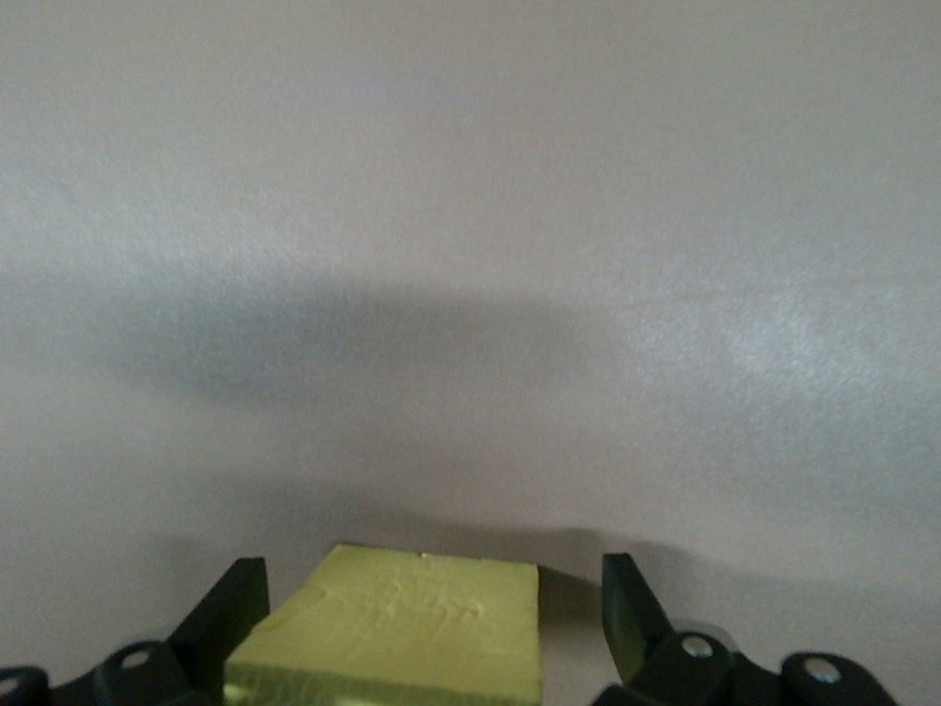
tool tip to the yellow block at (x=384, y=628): 4.2 centimetres
